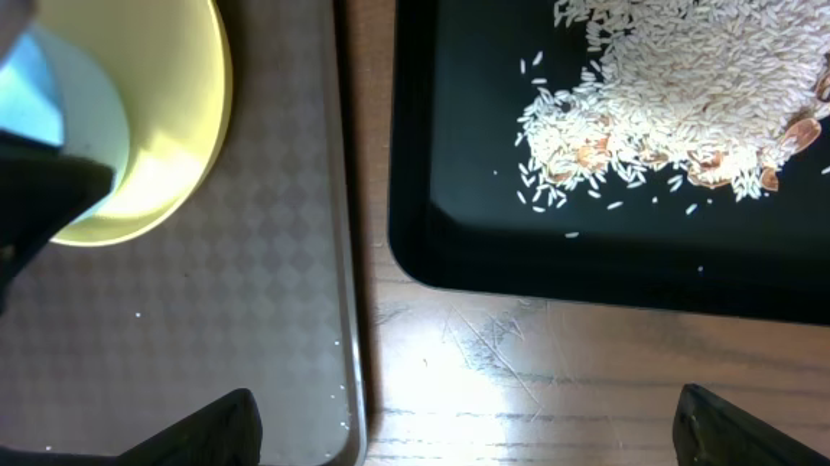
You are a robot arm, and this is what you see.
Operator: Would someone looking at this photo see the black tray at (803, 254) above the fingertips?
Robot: yep
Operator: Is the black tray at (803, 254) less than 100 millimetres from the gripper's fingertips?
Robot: nope
